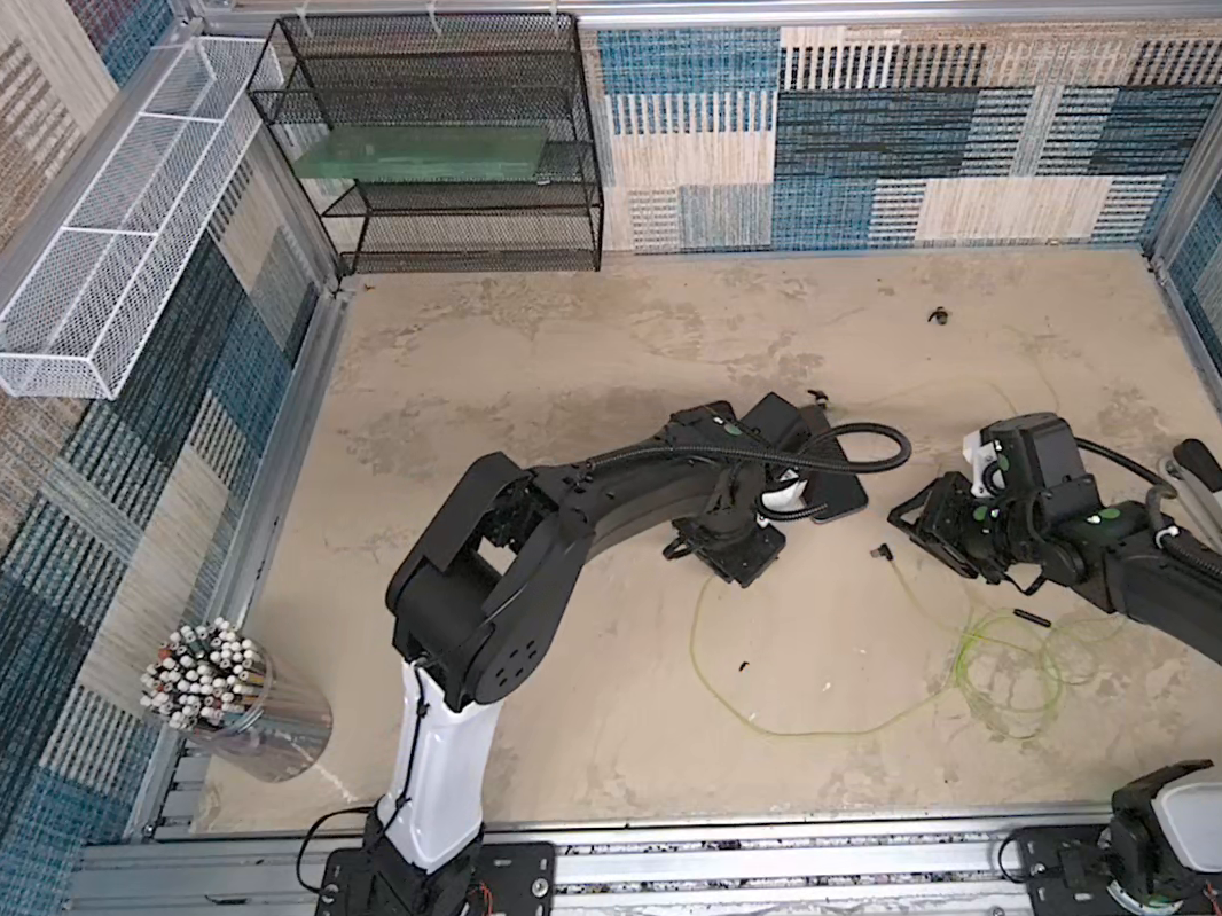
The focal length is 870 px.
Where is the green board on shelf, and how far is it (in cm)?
(323, 153), 103.1 cm
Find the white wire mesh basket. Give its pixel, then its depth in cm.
(150, 233), 72.7 cm
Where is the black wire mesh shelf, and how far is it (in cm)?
(440, 142), 108.3 cm
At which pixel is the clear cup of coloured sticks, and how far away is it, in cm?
(209, 681), 68.3 cm
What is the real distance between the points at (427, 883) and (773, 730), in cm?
33.6
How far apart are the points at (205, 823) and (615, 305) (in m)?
0.709
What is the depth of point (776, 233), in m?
1.252
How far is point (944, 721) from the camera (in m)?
0.841
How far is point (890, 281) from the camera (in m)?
1.211
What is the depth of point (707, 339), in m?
1.150
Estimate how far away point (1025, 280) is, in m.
1.214
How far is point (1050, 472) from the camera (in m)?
0.703
